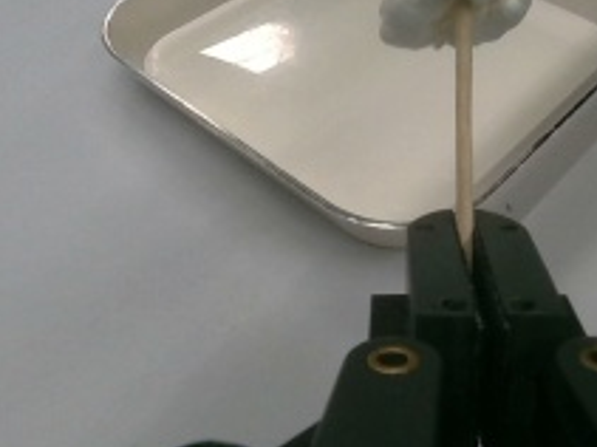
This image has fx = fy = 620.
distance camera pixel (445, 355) It's 7.6 centimetres away.
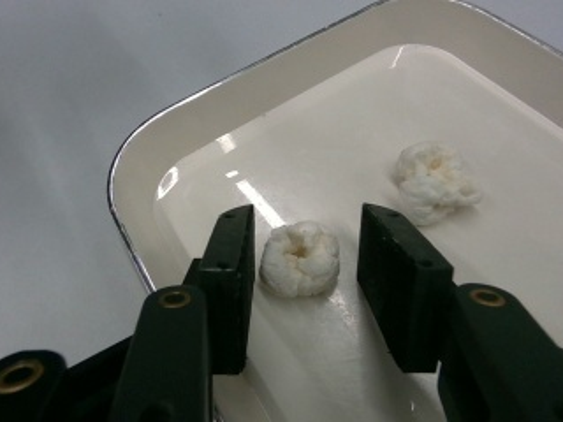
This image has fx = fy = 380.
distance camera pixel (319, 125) It's 14.4 centimetres away.
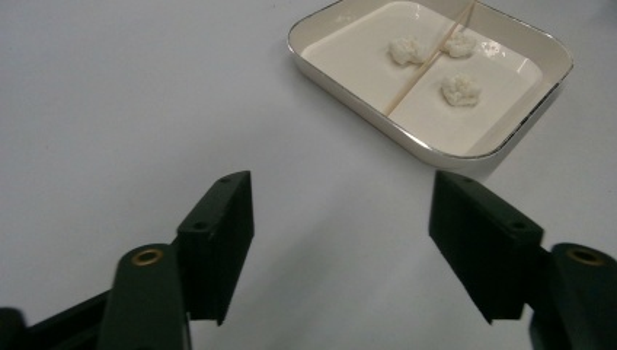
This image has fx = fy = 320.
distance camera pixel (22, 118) It's 18.4 centimetres away.
